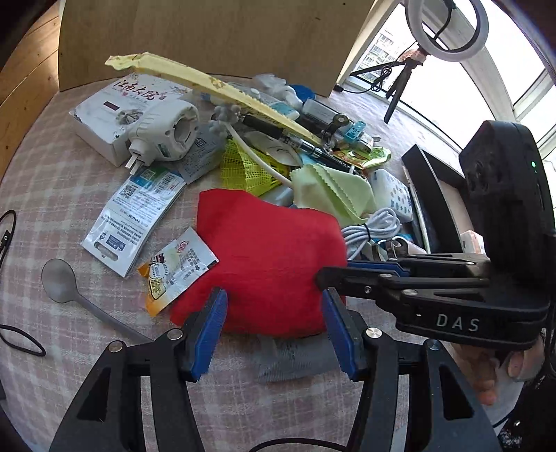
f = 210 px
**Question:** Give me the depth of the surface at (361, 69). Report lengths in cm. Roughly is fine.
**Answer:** 39 centimeters

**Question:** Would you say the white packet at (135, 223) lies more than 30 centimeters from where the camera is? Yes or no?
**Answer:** No

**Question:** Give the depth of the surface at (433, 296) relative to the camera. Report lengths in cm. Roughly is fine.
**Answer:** 7 centimeters

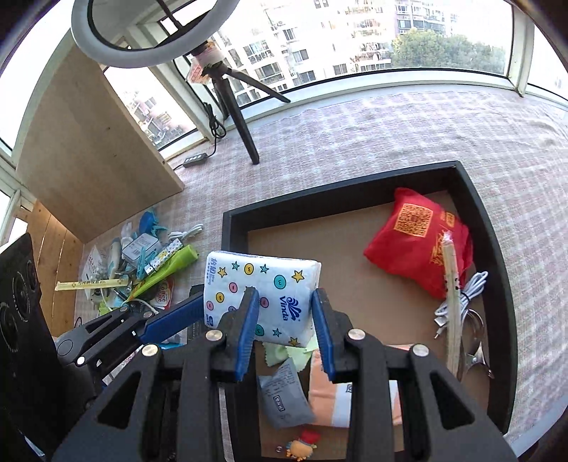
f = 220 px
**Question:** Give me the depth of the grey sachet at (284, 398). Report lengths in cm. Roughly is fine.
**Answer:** 18 centimeters

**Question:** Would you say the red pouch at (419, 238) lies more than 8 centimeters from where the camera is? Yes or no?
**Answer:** Yes

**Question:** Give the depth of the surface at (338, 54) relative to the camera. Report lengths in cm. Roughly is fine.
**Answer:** 33 centimeters

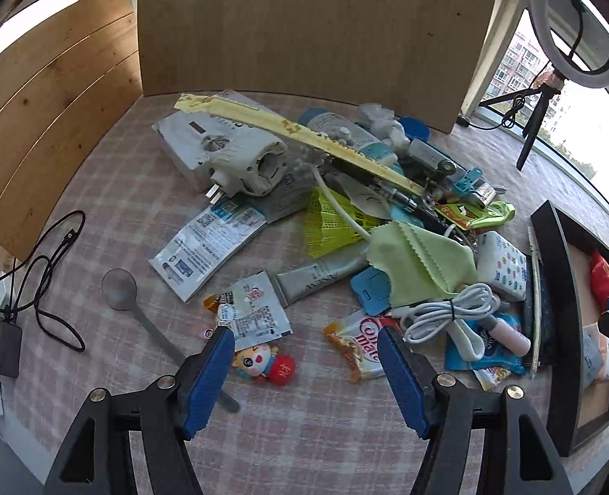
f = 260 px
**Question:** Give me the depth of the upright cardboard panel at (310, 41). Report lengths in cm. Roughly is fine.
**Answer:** 28 centimeters

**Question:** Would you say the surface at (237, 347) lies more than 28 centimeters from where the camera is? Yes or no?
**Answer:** No

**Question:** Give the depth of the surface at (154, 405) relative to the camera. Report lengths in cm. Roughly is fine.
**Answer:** 6 centimeters

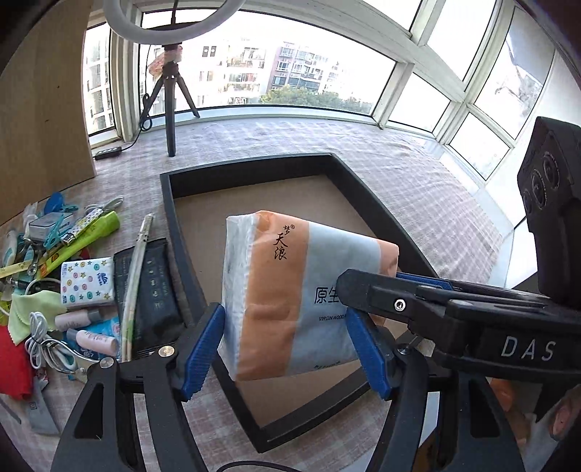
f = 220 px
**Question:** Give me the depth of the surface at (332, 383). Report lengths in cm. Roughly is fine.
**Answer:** 21 centimeters

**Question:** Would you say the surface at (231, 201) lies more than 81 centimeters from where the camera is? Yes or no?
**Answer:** No

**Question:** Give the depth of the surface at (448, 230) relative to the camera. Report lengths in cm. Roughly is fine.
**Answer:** 46 centimeters

